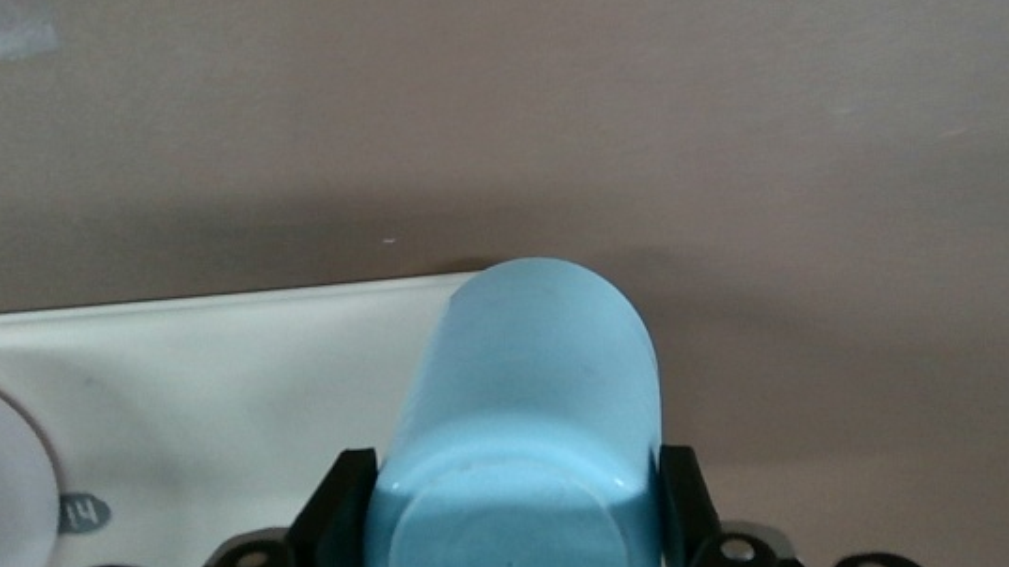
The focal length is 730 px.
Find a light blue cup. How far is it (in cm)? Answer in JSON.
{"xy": [515, 479], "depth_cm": 13.0}
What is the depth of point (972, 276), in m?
0.26
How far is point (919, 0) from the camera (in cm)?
25.0
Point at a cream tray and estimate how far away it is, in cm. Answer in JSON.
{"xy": [203, 367], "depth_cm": 26.0}
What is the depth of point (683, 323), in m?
0.26
